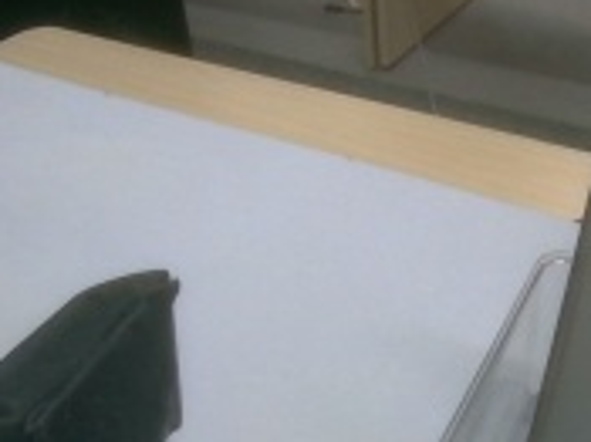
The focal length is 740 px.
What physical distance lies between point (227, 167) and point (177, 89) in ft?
0.50

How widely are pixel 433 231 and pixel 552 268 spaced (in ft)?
0.21

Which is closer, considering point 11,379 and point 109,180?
point 11,379

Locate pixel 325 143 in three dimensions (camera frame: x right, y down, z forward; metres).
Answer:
(0.022, -0.051, 0.490)

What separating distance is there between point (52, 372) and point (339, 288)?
287mm

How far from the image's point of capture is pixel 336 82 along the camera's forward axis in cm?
192.9

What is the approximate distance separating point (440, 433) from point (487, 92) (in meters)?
1.66

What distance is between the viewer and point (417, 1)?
6.468 ft

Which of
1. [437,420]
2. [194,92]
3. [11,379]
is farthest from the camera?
[194,92]

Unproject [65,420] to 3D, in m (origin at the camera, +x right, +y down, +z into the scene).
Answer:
(-0.019, 0.017, 0.064)

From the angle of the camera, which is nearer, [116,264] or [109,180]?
[116,264]

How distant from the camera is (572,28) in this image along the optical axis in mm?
2056

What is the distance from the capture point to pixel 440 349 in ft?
1.02

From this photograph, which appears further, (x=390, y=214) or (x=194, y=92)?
(x=194, y=92)

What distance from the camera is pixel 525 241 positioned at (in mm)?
359

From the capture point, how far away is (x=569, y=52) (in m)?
1.95

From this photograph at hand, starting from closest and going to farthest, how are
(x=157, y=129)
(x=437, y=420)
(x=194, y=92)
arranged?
(x=437, y=420)
(x=157, y=129)
(x=194, y=92)

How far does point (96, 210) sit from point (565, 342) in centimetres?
27.9

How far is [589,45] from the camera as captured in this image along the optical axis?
1.98 m

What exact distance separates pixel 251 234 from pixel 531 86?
1609 mm

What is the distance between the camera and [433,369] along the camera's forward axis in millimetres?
303

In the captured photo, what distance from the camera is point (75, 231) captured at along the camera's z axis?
1.360 feet

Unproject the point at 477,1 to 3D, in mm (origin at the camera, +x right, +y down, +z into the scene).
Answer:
(569, -681, 2261)
